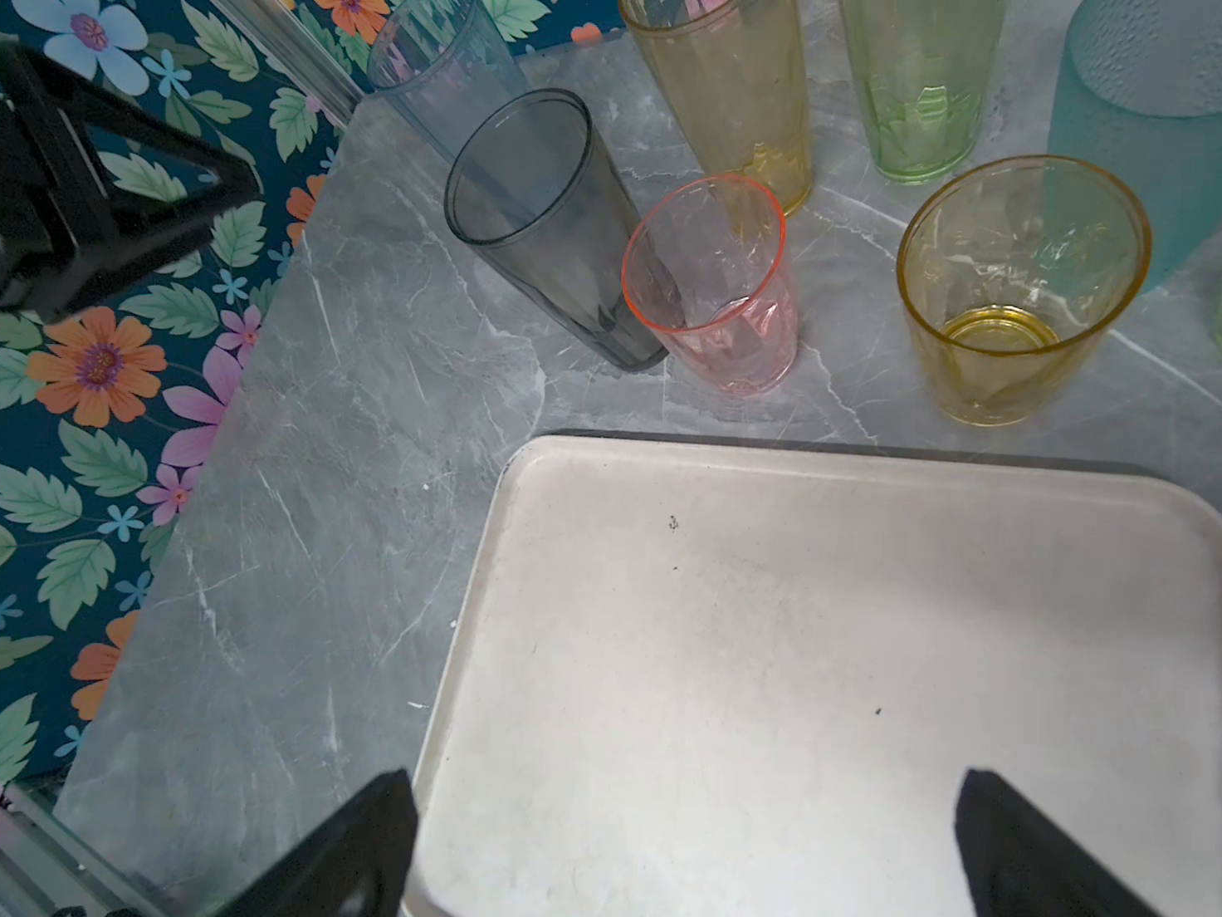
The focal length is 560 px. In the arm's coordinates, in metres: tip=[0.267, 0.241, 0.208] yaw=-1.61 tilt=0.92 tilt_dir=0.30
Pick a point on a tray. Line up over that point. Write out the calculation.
Tray: pixel (753, 641)
Spot straight below the gripper: (843, 749)
Offset right in the picture ≈ -0.039 m
Offset up in the picture ≈ 0.048 m
Picture right, in the arm's axes = (cos(yaw), sin(yaw)) = (cos(-1.61), sin(-1.61)) = (-0.039, -0.999)
Picture up, in the arm's axes = (-sin(yaw), cos(yaw)) = (0.999, -0.039)
Move = offset right * picture right + offset up * picture up = -0.039 * (-0.039, -0.999) + 0.048 * (0.999, -0.039) = (0.049, 0.037) m
New position = tip + move = (0.267, 0.241) + (0.049, 0.037) = (0.316, 0.278) m
Distance to move = sqrt(0.049^2 + 0.037^2) = 0.061 m
Lined up before the move (within 0.02 m)? 0.061 >= 0.02, so no
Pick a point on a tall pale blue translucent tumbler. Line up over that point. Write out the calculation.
Tall pale blue translucent tumbler: pixel (442, 71)
Spot straight below the gripper: (843, 749)
Offset right in the picture ≈ -0.166 m
Offset up in the picture ≈ 0.341 m
Picture right, in the arm's axes = (cos(yaw), sin(yaw)) = (cos(-1.61), sin(-1.61)) = (-0.039, -0.999)
Picture up, in the arm's axes = (-sin(yaw), cos(yaw)) = (0.999, -0.039)
Move = offset right * picture right + offset up * picture up = -0.166 * (-0.039, -0.999) + 0.341 * (0.999, -0.039) = (0.347, 0.153) m
New position = tip + move = (0.267, 0.241) + (0.347, 0.153) = (0.614, 0.394) m
Distance to move = sqrt(0.347^2 + 0.153^2) = 0.379 m
Lined up before the move (within 0.02 m)? 0.379 >= 0.02, so no
